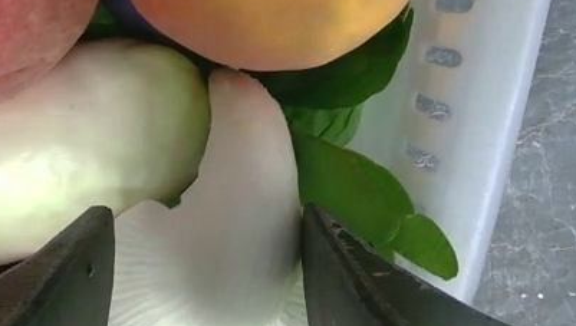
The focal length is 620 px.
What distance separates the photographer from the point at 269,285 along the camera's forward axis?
153 mm

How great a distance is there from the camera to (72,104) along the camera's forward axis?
0.500 feet

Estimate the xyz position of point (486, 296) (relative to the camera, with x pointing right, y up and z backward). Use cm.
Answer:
(9.2, -6.3, -30.8)

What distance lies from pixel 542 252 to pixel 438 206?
18.1 cm

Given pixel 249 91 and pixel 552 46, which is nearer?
pixel 249 91

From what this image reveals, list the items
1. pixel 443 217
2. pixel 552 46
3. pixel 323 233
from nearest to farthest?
pixel 323 233 → pixel 443 217 → pixel 552 46

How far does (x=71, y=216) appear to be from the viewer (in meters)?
0.156

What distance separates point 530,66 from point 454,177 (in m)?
0.028

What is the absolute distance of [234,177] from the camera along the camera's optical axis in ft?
0.487

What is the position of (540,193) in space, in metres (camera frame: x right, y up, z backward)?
(0.113, -0.013, -0.296)

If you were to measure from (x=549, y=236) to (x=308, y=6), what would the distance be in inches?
8.63

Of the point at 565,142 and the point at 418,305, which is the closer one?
the point at 418,305

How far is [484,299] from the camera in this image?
309mm

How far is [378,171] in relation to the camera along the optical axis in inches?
5.92

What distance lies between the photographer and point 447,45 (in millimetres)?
139

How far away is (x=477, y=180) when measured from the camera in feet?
0.467

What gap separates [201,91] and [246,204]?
0.036 m

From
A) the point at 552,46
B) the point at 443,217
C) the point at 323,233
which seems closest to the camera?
the point at 323,233

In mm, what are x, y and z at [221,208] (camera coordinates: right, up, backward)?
(-16, -11, -149)

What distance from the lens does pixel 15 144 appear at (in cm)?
15.1

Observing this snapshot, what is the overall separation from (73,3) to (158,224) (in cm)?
5.9
